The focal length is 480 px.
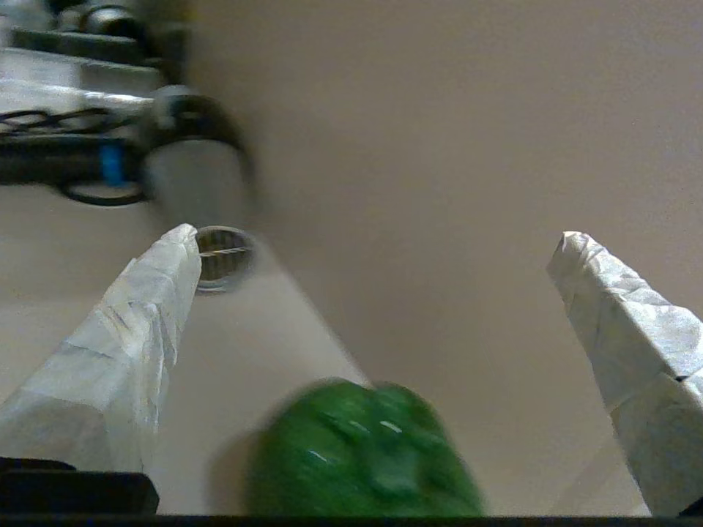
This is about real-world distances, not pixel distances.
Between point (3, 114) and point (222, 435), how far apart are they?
0.347 meters

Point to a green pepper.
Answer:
[367, 454]

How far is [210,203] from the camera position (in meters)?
0.307

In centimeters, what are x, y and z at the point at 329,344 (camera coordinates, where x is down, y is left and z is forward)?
(5.4, 1.5, 31.5)

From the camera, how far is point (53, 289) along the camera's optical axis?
29.5 centimetres

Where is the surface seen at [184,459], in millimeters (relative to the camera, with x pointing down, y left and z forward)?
(96, 82, 229)

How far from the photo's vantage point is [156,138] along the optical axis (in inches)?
13.77

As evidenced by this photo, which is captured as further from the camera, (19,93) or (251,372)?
(19,93)

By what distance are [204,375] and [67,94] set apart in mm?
322

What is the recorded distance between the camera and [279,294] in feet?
1.126

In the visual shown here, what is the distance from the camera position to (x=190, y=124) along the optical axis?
1.161ft

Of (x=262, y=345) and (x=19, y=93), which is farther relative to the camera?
(x=19, y=93)

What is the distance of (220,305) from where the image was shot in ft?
1.045

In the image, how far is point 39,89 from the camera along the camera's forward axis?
421 mm

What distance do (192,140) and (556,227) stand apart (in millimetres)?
261

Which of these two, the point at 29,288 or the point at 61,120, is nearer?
the point at 29,288

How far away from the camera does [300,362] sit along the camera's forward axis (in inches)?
11.71
